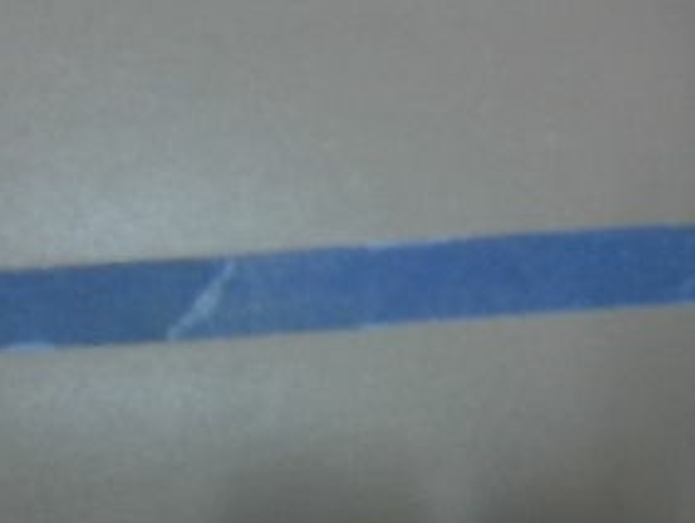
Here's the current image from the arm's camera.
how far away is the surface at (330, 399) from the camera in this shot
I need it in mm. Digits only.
143
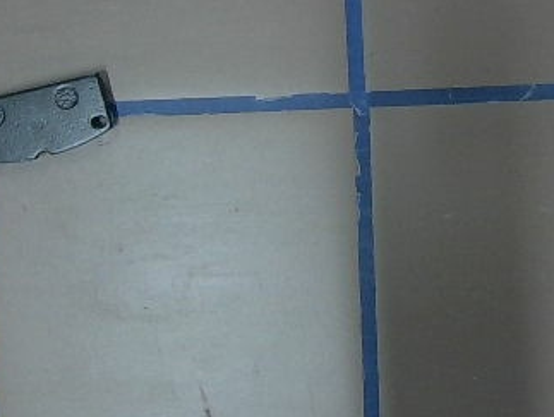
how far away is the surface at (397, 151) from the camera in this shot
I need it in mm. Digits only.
484
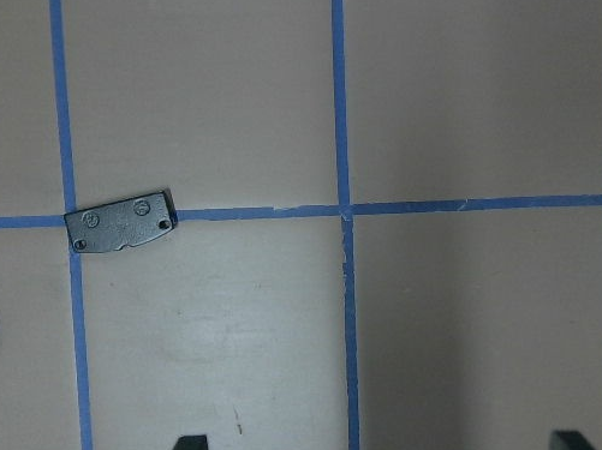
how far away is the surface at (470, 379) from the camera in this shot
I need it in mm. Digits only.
491
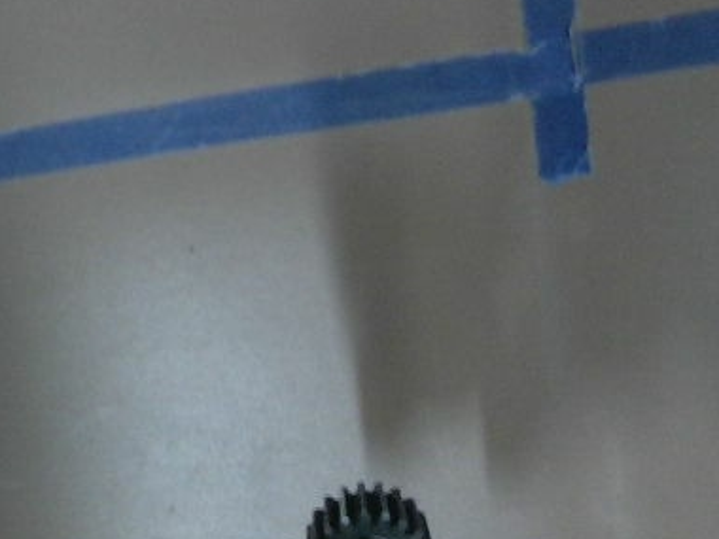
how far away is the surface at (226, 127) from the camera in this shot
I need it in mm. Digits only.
179
